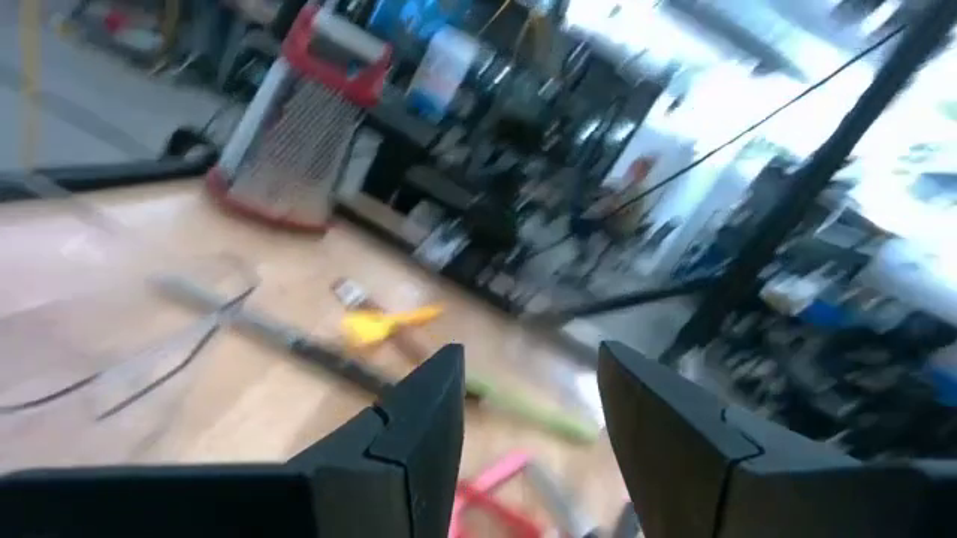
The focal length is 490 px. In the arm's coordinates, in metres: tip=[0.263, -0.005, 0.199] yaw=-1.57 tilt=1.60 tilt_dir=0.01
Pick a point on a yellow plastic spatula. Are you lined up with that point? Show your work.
Yellow plastic spatula: pixel (370, 326)
Where the gripper would land, going straight down: below the image
Gap right in the image: about -0.032 m
Gap up in the image: about 0.356 m
Image right, in the arm's axes = (cos(yaw), sin(yaw)) = (cos(-1.57), sin(-1.57)) = (0.001, -1.000)
Image up, in the arm's axes = (-sin(yaw), cos(yaw)) = (1.000, 0.001)
Move = gap right * image right + gap up * image up = -0.032 * (0.001, -1.000) + 0.356 * (1.000, 0.001) = (0.356, 0.032) m
New position = tip + move = (0.263, -0.005) + (0.356, 0.032) = (0.619, 0.027) m
Length of the move = sqrt(0.356^2 + 0.032^2) = 0.357 m
Lined up (within 0.02 m)? 0.357 >= 0.02, so no
